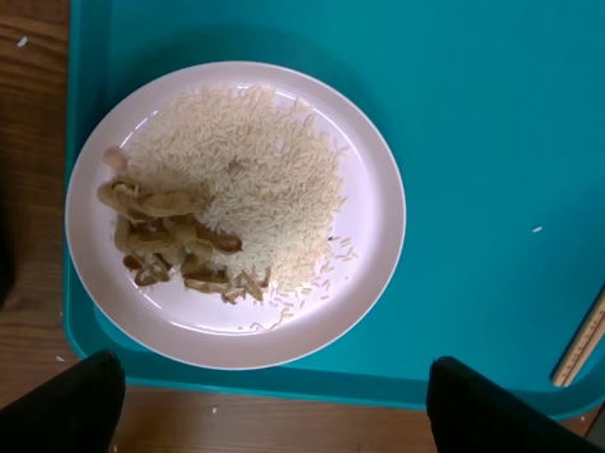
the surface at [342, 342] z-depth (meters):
0.293
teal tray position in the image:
[504, 113]
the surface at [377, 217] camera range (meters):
0.242
